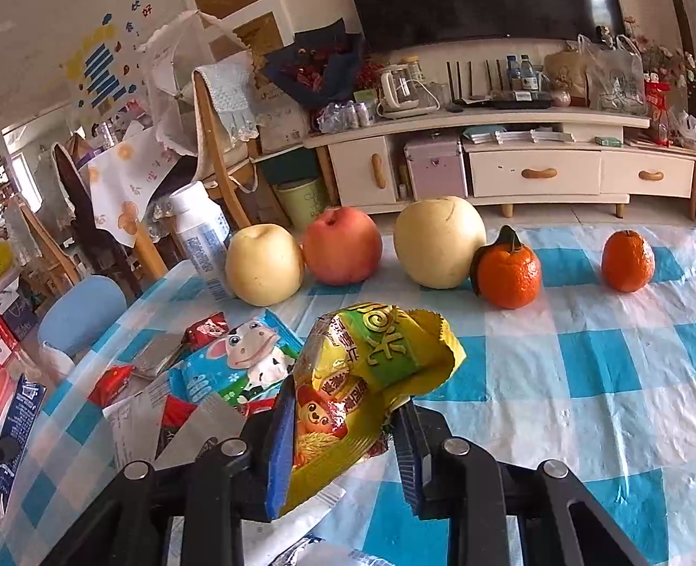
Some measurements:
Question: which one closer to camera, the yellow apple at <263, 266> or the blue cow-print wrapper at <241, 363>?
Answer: The blue cow-print wrapper.

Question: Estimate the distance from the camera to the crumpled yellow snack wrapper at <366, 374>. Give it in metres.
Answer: About 0.104 m.

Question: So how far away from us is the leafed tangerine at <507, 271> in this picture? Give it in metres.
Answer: About 0.226 m.

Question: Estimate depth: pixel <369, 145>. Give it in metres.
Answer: About 1.228 m.

